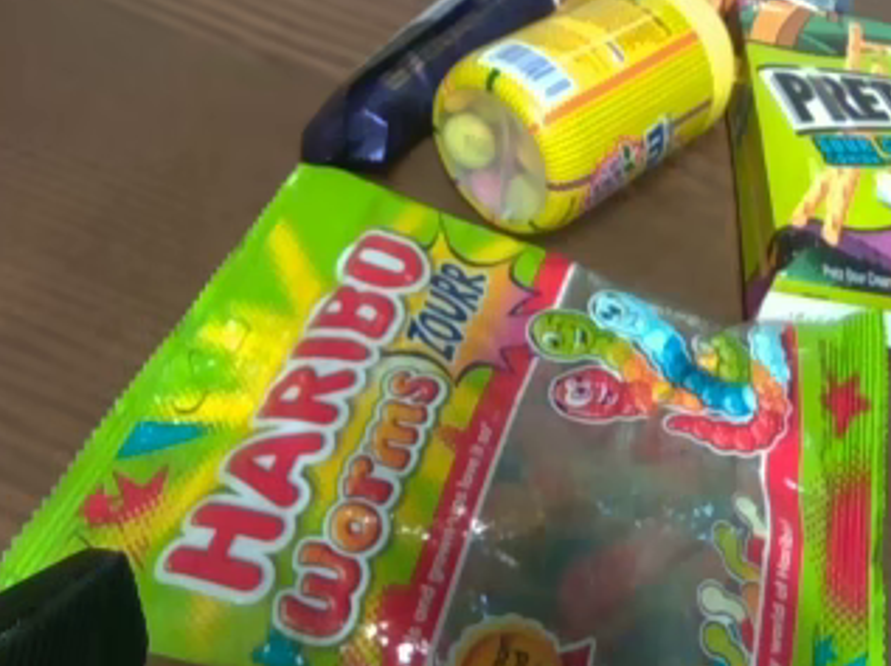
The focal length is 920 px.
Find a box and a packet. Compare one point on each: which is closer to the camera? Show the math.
Box: at (861, 206), depth: about 28.3 cm
Packet: at (484, 495), depth: about 20.8 cm
Depths: 20.8 < 28.3
Answer: packet
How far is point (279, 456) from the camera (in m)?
0.209
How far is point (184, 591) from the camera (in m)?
0.189
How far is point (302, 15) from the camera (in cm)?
33.7
